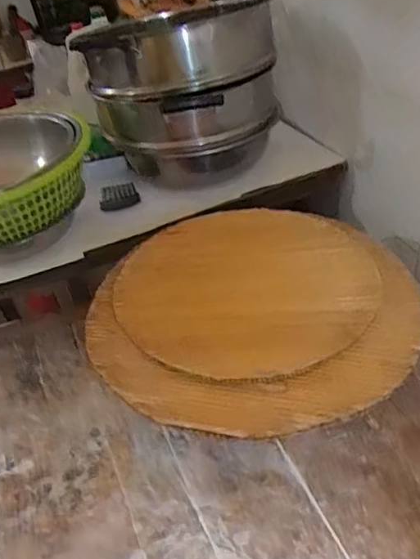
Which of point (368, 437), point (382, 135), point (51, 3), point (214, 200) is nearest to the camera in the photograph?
point (368, 437)

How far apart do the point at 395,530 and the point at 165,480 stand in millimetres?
294

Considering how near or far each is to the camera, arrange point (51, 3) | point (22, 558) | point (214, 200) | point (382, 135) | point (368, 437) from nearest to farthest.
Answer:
point (22, 558)
point (368, 437)
point (382, 135)
point (214, 200)
point (51, 3)

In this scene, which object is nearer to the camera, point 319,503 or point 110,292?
point 319,503

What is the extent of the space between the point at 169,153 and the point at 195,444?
51.7cm

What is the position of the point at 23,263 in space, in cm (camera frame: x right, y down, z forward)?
(-32.5, -2.7, 89.7)

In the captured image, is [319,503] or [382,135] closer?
[319,503]

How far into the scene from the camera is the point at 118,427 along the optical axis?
2.468ft

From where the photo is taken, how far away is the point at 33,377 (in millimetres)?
860

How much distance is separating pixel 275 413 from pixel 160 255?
34.7cm

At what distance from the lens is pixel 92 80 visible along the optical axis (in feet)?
3.104

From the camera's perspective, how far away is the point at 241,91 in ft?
2.905

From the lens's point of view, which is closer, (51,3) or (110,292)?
(110,292)

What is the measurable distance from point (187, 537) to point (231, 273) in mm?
351

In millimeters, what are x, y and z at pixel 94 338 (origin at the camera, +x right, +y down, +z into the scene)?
(-156, 80, 693)

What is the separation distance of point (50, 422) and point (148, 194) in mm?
507

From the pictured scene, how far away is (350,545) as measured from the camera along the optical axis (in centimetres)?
58.1

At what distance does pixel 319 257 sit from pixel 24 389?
530 millimetres

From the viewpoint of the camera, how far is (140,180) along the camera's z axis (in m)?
1.113

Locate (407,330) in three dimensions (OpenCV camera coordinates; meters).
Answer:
(0.244, 0.063, 0.634)

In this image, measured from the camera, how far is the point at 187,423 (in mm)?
561

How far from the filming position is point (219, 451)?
69.6cm

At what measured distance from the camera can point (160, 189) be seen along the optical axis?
3.573ft
